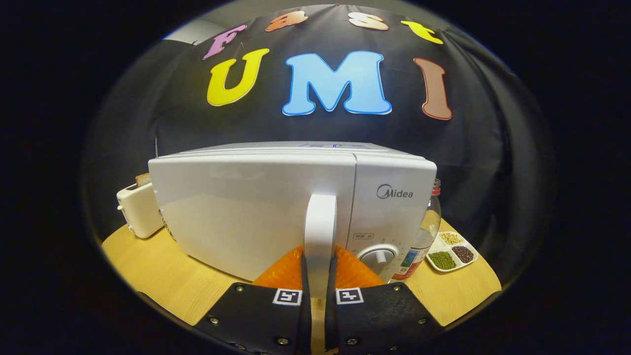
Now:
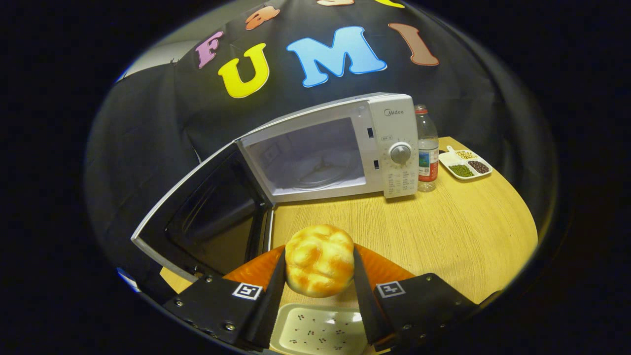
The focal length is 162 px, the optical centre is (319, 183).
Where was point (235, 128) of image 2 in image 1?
[195, 138]
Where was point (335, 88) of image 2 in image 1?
[318, 125]
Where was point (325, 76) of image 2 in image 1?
[312, 106]
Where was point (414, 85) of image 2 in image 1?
[416, 141]
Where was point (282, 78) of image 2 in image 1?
[265, 95]
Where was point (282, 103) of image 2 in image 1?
[251, 126]
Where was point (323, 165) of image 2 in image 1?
hidden
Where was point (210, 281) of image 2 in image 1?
on the gripper
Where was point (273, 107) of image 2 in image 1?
[240, 127]
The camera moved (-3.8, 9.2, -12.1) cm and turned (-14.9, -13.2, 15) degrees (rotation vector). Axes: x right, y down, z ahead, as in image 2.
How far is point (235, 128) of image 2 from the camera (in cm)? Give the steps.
In image 1: (195, 138)
Lens distortion: too large to triangulate
Estimated depth ≈ 71.0 cm
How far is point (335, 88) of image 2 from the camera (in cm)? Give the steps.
In image 1: (318, 125)
Lens distortion: too large to triangulate
Estimated depth ≈ 51.6 cm
